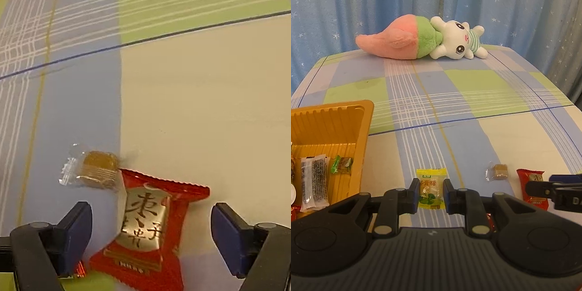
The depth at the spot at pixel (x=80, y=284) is 18.7 centimetres.
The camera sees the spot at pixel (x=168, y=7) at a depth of 28.6 centimetres.
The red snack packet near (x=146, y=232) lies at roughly 16.3 centimetres from the camera.
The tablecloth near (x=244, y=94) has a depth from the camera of 22.1 centimetres.
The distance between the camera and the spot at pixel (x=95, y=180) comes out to 21.1 centimetres.
